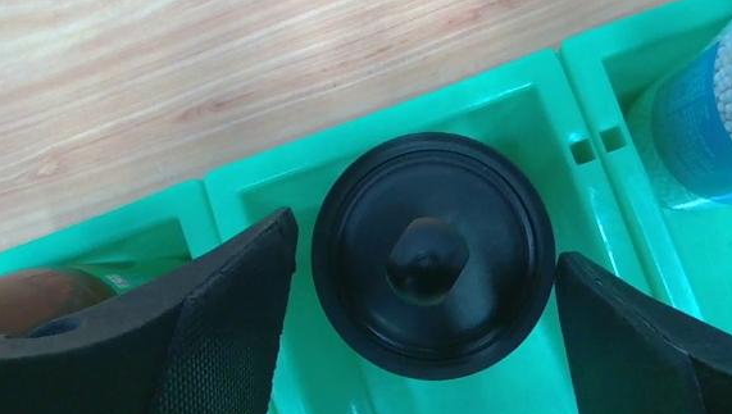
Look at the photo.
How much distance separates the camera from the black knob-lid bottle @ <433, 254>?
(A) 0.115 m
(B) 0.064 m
(A) 0.115 m
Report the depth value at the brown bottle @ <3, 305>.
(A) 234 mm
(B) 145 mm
(B) 145 mm
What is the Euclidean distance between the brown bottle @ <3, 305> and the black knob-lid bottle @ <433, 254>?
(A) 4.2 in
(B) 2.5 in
(A) 4.2 in
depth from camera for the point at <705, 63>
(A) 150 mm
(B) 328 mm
(A) 150 mm
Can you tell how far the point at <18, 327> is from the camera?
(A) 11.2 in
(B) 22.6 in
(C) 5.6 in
(C) 5.6 in
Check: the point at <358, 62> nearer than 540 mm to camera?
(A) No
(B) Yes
(B) Yes
